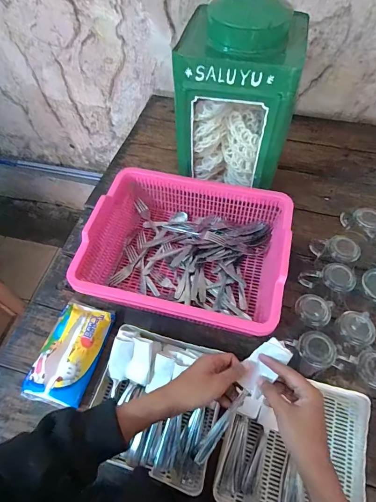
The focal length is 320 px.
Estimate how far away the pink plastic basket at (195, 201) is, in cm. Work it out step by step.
Endpoints: (82, 228), (287, 277)
True span: about 44.0 cm
Span in pixels = sqrt((287 - 82)^2 + (277 - 228)^2) = 211 px
Distance = focal length * true span / span in pixels = 320 * 44.0 / 211 = 66.7 cm
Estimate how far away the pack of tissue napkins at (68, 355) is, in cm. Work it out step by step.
Endpoints: (90, 306), (47, 403)
True span: about 19.8 cm
Span in pixels = sqrt((90 - 47)^2 + (403 - 306)^2) = 106 px
Distance = focal length * true span / span in pixels = 320 * 19.8 / 106 = 59.8 cm
